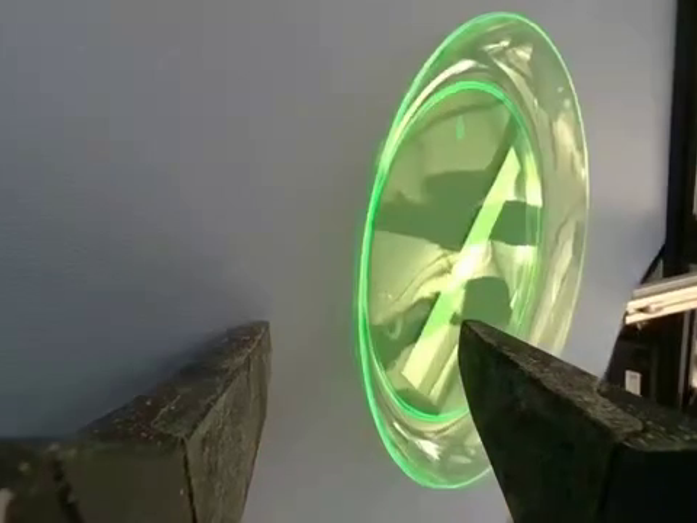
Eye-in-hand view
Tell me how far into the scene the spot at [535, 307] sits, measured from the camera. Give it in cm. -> 20.6
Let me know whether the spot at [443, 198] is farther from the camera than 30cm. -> No.
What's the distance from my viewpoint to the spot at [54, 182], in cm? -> 6.7
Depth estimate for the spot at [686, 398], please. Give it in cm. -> 51.0
